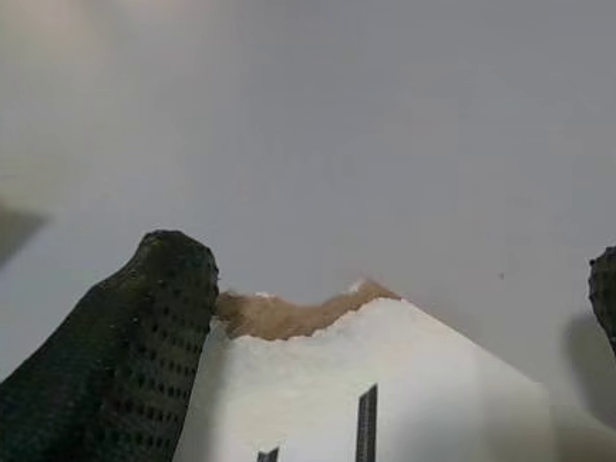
From where the camera is, is the point at [108, 326] the more distant one compared to the point at [588, 430]? (yes/no)

no

Estimate the distance from the camera to the point at [399, 412]. Report lengths in millimeters. Just the number.

101

Estimate the distance from the camera to the point at [364, 401]. Report lengths in millimeters. Just the number.

105

Between the point at [537, 415] and the point at [88, 383], which is nearer the lens?

point at [88, 383]

How far away does the point at [527, 378] sit from the point where this was shot? Report lengths in millimeters. Just the number.

109

Between the point at [399, 412] and the point at [588, 430], what's the distance? Report lengths in millimeters. Just the number.

34

